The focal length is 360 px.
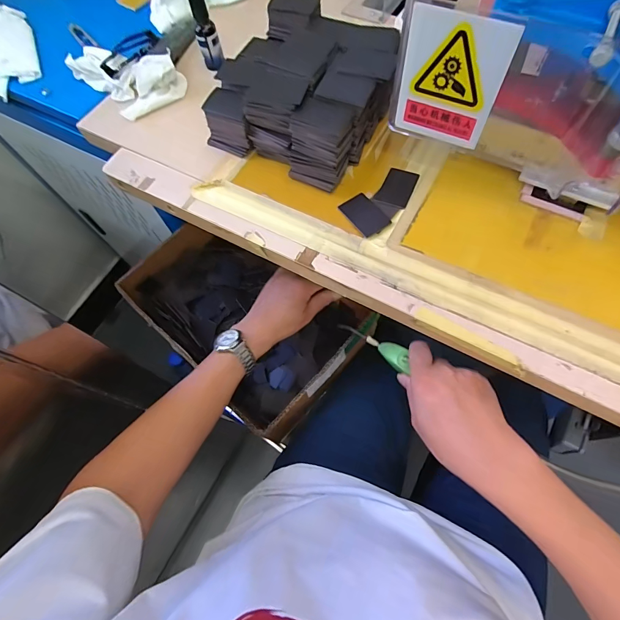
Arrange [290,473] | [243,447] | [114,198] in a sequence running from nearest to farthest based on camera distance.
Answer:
[290,473] < [114,198] < [243,447]

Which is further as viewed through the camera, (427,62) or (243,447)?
(243,447)

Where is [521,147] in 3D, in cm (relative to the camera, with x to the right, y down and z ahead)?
(21.2, -16.2, 35.7)

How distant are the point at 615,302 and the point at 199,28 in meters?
0.588

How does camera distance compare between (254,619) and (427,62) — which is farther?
(427,62)

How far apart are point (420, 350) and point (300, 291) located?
196 millimetres

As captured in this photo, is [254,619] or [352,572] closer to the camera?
[254,619]

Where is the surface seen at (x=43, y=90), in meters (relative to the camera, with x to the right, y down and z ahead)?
(-0.392, -0.323, 0.556)

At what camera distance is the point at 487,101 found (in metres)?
0.295

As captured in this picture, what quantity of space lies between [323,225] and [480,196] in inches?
6.88

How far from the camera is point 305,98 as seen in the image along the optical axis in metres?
0.380

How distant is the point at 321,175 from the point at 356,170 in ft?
0.176

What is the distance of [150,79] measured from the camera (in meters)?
0.490

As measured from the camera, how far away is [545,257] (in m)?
0.349

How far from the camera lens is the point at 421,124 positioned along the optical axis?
341 millimetres

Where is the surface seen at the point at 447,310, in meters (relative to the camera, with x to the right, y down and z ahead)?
(0.134, 0.001, 0.341)

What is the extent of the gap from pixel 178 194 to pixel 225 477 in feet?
2.828

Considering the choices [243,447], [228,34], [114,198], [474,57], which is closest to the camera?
[474,57]

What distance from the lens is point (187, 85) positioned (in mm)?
521

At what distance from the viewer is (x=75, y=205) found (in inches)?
36.43

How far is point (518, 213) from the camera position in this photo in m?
0.372

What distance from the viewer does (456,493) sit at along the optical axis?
477mm

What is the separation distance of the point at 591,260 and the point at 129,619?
0.481m
